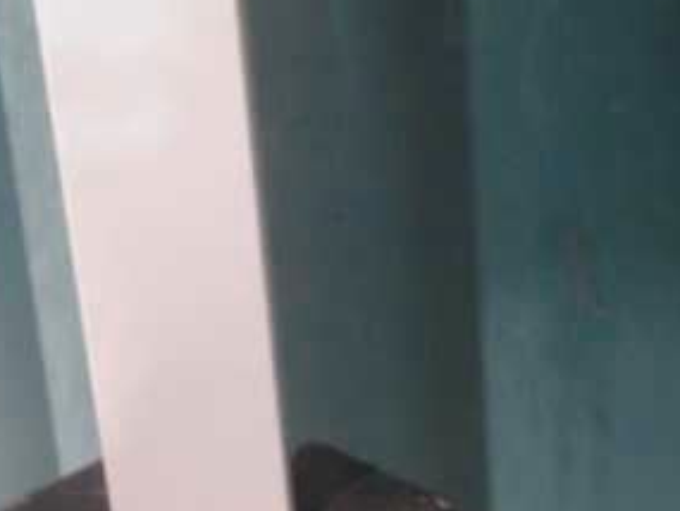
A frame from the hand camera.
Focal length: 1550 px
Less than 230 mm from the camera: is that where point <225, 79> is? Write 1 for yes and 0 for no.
1
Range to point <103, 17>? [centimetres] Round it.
10 cm
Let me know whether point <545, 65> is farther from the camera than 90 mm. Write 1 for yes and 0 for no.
1
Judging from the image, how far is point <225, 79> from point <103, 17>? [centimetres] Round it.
1 cm
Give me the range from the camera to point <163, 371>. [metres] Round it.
0.11 m
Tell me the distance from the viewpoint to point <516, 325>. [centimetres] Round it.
19 cm
